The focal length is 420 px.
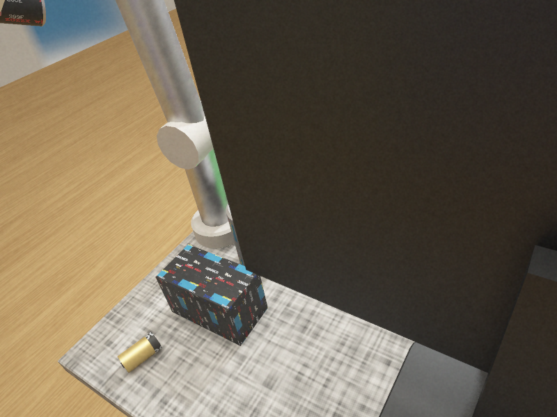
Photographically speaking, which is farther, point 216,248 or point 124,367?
point 216,248

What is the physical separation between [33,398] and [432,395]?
5.172ft

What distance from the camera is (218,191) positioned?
653 millimetres

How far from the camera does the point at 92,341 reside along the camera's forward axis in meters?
0.587

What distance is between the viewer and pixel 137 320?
60.6 centimetres

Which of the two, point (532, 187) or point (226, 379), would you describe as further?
point (226, 379)

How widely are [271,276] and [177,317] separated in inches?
8.28

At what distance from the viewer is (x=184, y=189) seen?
241.6 centimetres

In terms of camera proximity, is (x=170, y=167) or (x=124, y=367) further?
(x=170, y=167)

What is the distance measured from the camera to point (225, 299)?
1.683 feet

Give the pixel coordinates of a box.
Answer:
(214, 293)

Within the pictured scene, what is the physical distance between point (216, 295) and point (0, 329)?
5.711 feet

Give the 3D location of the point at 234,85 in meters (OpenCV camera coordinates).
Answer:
(-0.033, -0.094, 0.318)

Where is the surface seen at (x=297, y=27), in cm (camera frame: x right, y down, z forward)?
(1.2, -11.2, 25.9)

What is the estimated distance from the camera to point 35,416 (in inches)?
57.79

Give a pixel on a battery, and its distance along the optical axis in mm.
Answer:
(139, 352), 536 mm

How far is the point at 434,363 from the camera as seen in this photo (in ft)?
1.603

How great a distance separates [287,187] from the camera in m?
0.356

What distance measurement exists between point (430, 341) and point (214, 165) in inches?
15.27
